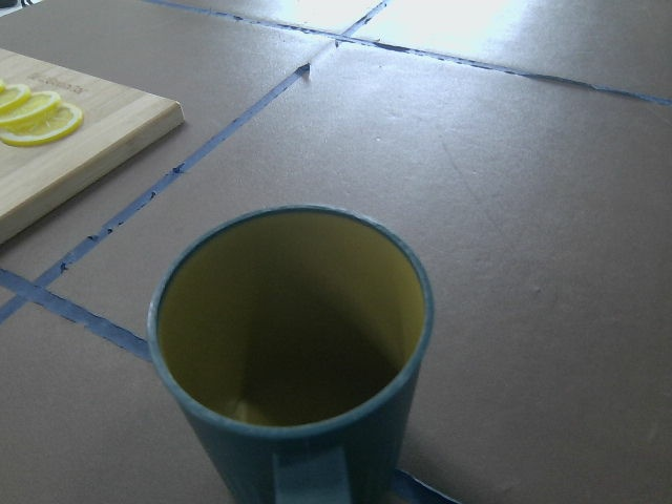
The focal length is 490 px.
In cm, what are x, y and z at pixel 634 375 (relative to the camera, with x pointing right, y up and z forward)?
(14.1, -5.7, 23.0)

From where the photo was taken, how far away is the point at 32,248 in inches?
11.76

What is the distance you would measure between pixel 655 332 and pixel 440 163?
0.574ft

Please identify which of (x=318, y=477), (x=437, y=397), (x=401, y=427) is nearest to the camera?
(x=318, y=477)

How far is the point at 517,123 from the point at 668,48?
0.243m

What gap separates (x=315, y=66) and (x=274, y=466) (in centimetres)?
42.2

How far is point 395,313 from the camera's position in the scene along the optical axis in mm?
176

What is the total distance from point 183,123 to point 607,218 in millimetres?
323

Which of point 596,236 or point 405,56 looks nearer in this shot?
point 596,236

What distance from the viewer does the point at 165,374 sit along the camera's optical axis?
0.414 ft

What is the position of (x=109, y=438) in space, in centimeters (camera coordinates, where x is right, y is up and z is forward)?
(-9.9, -8.0, 21.3)

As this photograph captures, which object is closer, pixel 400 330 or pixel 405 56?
pixel 400 330

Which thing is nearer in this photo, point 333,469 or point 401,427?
point 333,469

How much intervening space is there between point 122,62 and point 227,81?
0.120 metres

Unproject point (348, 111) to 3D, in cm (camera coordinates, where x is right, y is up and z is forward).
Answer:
(1.0, 12.0, 40.9)

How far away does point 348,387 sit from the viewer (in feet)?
0.705

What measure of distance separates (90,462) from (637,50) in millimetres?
580

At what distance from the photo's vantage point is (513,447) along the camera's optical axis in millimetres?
206

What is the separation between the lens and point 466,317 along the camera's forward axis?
0.839 ft

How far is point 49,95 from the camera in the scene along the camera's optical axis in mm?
390

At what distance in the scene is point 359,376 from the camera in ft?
0.698

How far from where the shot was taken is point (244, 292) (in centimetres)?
18.3

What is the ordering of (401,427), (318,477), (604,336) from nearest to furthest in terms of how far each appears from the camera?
(318,477) → (401,427) → (604,336)
